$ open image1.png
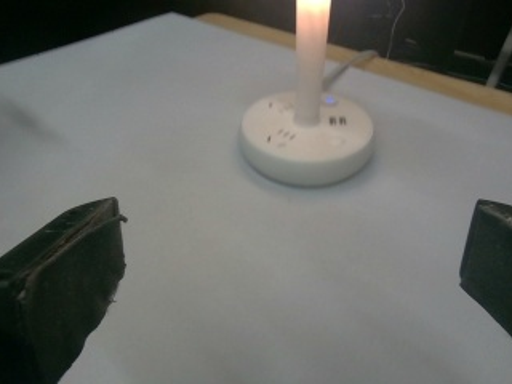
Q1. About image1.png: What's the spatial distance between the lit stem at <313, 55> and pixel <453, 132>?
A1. About 0.179 metres.

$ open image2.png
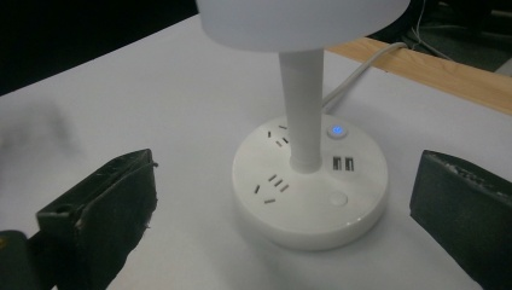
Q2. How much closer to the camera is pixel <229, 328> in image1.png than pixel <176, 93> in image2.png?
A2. 0.142 metres.

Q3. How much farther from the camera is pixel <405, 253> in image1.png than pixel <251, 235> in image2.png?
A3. 0.039 metres.

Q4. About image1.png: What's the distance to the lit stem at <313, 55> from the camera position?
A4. About 0.257 metres.

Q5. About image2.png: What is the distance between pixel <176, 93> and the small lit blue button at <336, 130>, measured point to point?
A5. About 0.220 metres.

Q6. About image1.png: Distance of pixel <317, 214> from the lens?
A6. About 0.265 metres.

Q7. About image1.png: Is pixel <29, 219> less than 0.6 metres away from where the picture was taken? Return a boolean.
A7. True

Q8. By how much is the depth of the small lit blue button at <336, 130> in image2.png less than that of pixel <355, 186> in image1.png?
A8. 0.072 metres.

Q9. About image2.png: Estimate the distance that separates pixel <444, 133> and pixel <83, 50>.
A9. About 0.577 metres.

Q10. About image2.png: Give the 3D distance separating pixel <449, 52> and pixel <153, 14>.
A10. About 1.613 metres.

